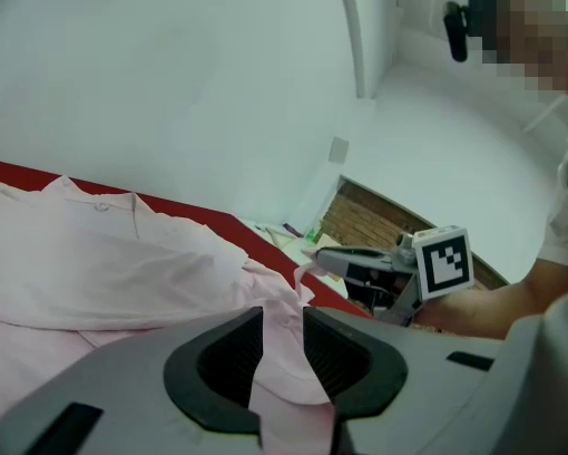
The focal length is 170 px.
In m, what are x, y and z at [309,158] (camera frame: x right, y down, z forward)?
(0.178, -0.486, 1.137)

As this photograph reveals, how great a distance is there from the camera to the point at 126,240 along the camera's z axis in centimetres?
20.1

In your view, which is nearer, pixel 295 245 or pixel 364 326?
pixel 364 326

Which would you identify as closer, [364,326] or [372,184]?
[364,326]

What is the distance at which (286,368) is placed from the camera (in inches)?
7.19

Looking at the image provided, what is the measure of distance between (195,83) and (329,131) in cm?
103.5

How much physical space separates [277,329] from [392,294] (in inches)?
6.89

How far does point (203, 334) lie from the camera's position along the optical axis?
69 millimetres

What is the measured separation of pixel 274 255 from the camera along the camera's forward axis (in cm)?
59.9

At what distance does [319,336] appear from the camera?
8.7 cm

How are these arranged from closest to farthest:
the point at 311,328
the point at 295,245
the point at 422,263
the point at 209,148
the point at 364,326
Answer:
1. the point at 364,326
2. the point at 311,328
3. the point at 422,263
4. the point at 209,148
5. the point at 295,245

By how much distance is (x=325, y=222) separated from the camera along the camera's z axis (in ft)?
5.265

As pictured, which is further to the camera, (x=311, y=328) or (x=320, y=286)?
(x=320, y=286)

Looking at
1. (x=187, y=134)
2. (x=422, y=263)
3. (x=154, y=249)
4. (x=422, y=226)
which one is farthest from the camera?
(x=422, y=226)

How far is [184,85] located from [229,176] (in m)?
0.382

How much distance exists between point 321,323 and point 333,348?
16 mm

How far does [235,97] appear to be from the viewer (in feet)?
1.593

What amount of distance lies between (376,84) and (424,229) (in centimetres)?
148.1

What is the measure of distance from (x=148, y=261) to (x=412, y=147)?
1.817 m

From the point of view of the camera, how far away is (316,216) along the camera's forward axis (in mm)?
1439

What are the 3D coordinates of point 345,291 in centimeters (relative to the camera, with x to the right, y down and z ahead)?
(25.7, 26.7, 65.3)

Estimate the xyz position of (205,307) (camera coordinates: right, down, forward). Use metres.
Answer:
(-0.104, 0.106, 0.199)

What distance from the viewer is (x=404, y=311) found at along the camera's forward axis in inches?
6.12
